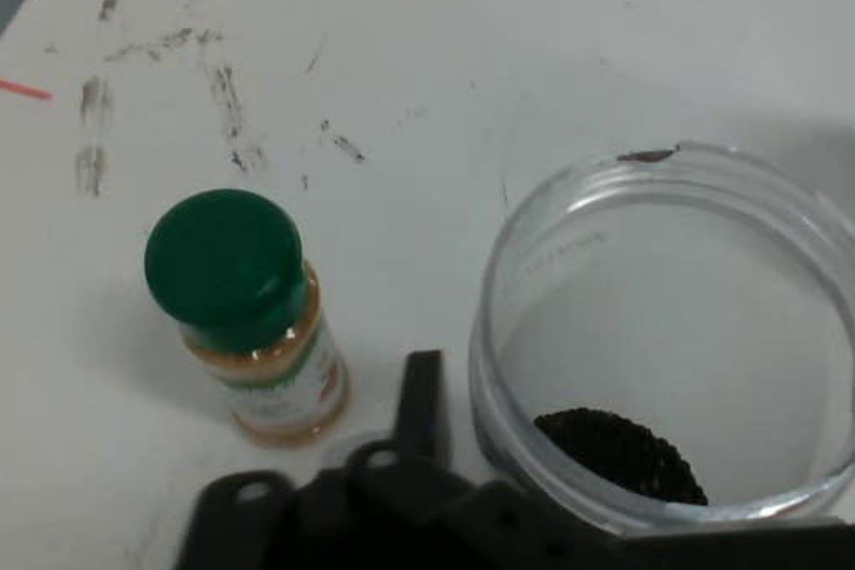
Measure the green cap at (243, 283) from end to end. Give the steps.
True span ~ 4.0 cm
Edge pixels: (174, 206), (286, 330)
Span in the image = sqrt((286 - 174)**2 + (330 - 206)**2) = 167 px
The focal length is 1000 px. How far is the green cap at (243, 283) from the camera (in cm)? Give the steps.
Depth = focal length * true span / span in the image = 1000 * 4.0 / 167 = 24.0 cm
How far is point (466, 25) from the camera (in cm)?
40.0
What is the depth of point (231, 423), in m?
0.323
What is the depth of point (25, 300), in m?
0.342
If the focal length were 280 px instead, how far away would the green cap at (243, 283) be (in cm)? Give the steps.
Depth = focal length * true span / span in the image = 280 * 4.0 / 167 = 6.7 cm
